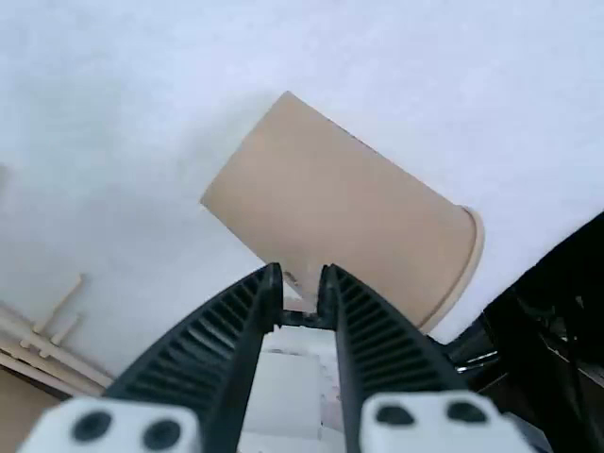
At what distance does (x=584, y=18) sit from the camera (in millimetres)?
154

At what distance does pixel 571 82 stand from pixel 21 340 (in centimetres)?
30.7

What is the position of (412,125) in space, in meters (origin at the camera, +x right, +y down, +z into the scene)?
(0.048, -0.040, 0.178)

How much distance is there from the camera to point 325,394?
10.36 inches

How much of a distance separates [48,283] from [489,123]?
0.232 meters

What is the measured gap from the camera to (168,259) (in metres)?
0.220

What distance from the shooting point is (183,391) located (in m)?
0.085

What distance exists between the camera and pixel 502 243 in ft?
0.677

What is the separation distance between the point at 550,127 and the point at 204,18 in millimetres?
144

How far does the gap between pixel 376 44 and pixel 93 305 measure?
197 mm

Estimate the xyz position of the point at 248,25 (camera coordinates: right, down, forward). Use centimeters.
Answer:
(-1.8, -7.3, 16.2)

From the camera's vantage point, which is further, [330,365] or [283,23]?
[330,365]

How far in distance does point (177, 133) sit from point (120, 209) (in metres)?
0.051

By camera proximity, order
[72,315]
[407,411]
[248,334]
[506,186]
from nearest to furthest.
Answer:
[407,411] → [248,334] → [506,186] → [72,315]

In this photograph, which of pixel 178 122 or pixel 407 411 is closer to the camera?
pixel 407 411

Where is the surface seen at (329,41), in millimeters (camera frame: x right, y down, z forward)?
(13, -68, 163)

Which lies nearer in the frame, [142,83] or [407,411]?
[407,411]

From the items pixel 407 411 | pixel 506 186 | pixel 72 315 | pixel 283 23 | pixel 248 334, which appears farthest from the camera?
pixel 72 315

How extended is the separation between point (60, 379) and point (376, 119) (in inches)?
9.22

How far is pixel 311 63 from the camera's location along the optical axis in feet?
0.551

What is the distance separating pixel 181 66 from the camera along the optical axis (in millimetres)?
171

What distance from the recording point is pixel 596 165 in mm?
183

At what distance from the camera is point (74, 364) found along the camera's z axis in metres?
0.258
